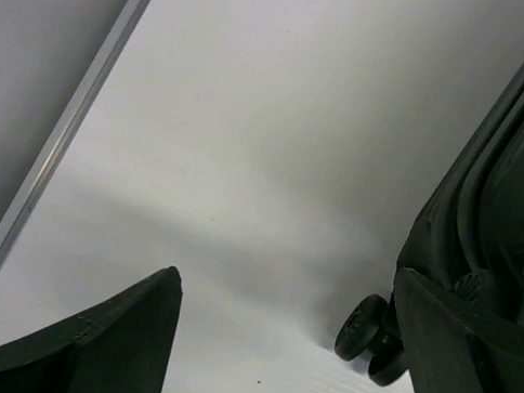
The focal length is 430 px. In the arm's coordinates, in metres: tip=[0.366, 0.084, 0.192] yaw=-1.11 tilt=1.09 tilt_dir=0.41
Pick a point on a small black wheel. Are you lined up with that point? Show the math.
Small black wheel: at (364, 331)
Spot straight below the gripper: (273, 297)
Error right in the picture ≈ 0.059 m
Error up in the picture ≈ -0.025 m
Picture right, in the arm's axes = (cos(yaw), sin(yaw)) = (cos(-1.11), sin(-1.11)) = (0.445, -0.896)
Picture up, in the arm's axes = (-sin(yaw), cos(yaw)) = (0.896, 0.445)
Move = error right × picture right + error up × picture up = 0.059 × (0.445, -0.896) + (-0.025) × (0.896, 0.445) = (0.004, -0.064) m
New position = tip + move = (0.366, 0.084) + (0.004, -0.064) = (0.370, 0.020) m
Distance to move = √(0.004² + (-0.064)²) = 0.064 m
Lined up (within 0.02 m)? 0.064 ≥ 0.02, so no
